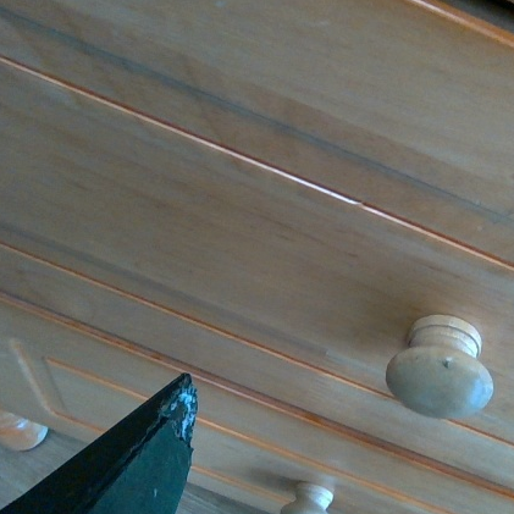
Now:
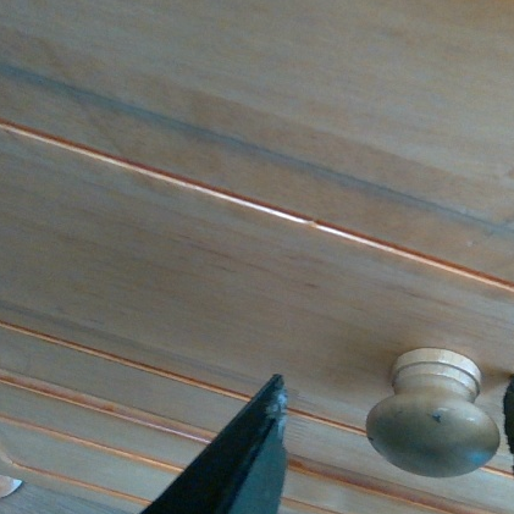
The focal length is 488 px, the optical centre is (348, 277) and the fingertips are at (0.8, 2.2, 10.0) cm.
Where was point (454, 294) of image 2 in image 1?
[465, 269]
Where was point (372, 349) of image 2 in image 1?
[394, 314]
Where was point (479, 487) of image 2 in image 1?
[471, 451]
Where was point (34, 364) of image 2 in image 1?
[99, 314]
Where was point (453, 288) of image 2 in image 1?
[464, 264]
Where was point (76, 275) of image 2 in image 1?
[159, 236]
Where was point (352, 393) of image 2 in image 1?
[372, 354]
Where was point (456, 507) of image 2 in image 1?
[449, 469]
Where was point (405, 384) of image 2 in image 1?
[420, 341]
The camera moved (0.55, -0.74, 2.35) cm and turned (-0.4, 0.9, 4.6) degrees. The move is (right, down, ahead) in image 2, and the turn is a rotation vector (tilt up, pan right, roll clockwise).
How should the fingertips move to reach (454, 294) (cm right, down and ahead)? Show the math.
Match in image 1: (465, 269)
Lens distortion: small
With the camera's turn undone = (465, 269) rotated by (0.4, -0.9, -4.6) degrees = (456, 257)
Shift in y = 257 - 294 = -37 px
Pixels from centre = 257 - 277 = -20 px
Depth = (focal length * move down - pixels from centre * move ahead) / shift = (488 * (-0.74) - (-20) * 2.35) / (-37) = (-361.12 - (-47)) / (-37) = -314.12 / (-37) = 8.5 cm
Right of the camera = (x - centre x) * depth / focal length = (454 - 348) * 8.5 / 488 = 1.8 cm
Down from the camera = (y - centre y) * depth / focal length = (294 - 277) * 8.5 / 488 = 0.3 cm
Offset = (right, down, depth) - fingertips = (1.8, 0.3, 8.5) - (0.8, 2.2, 10.0) = (1.0, -1.9, -1.5) cm
Between the fingers? no
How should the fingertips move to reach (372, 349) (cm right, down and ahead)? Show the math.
Match in image 1: (394, 314)
Lens distortion: small
With the camera's turn undone = (394, 314) rotated by (0.4, -0.9, -4.6) degrees = (389, 307)
Shift in y = 307 - 349 = -42 px
Pixels from centre = 307 - 277 = 30 px
Depth = (focal length * move down - pixels from centre * move ahead) / shift = (488 * (-0.74) - 30 * 2.35) / (-42) = (-361.12 - 70.5) / (-42) = -431.62 / (-42) = 10.3 cm
Right of the camera = (x - centre x) * depth / focal length = (372 - 348) * 10.3 / 488 = 0.5 cm
Down from the camera = (y - centre y) * depth / focal length = (349 - 277) * 10.3 / 488 = 1.5 cm
Offset = (right, down, depth) - fingertips = (0.5, 1.5, 10.3) - (0.8, 2.2, 10.0) = (-0.3, -0.7, 0.3) cm
Between the fingers? maybe
